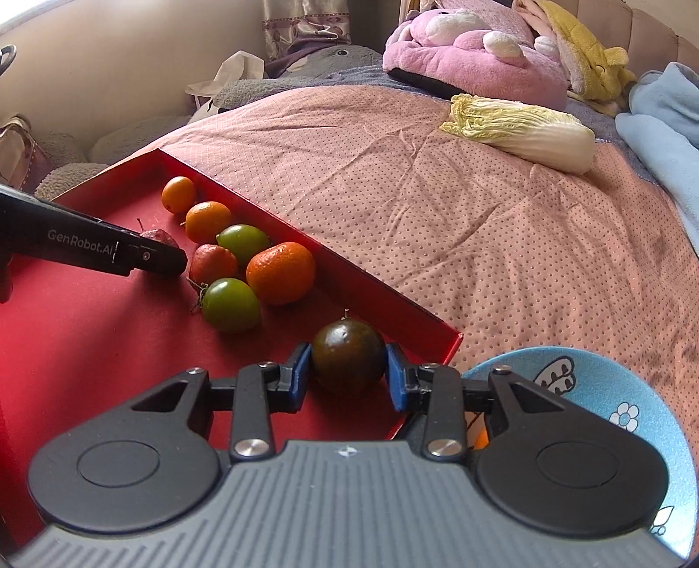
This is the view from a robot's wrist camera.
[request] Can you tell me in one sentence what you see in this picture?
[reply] A gripper is holding a small dark round fruit over a red tray of other small fruits on a bed, with a light blue round item beside it and a cabbage further back.
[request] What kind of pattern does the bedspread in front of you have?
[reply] Small dark dots
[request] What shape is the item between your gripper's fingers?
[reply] It is round, like a ball.
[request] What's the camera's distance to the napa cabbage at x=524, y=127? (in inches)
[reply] 13.0
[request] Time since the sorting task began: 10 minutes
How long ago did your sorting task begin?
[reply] The sorting task began 10 minutes ago.
